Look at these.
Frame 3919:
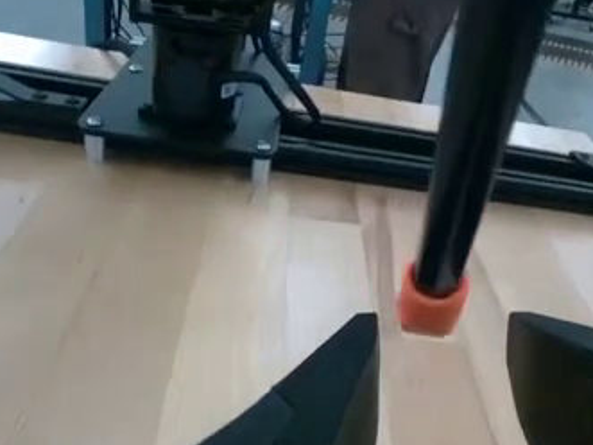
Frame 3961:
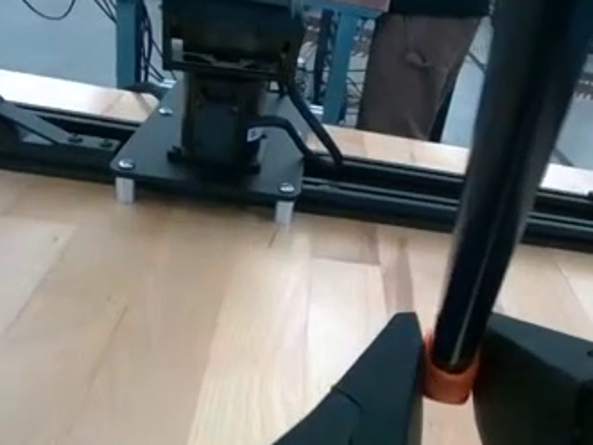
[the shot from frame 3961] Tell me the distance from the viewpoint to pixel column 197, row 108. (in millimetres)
Depth: 415 mm.
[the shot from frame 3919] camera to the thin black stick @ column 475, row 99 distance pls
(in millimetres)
Close to 59 mm.
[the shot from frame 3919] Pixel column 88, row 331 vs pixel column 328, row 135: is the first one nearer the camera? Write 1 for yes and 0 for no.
1
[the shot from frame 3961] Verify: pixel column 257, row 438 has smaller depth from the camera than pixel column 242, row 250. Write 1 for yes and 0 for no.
1
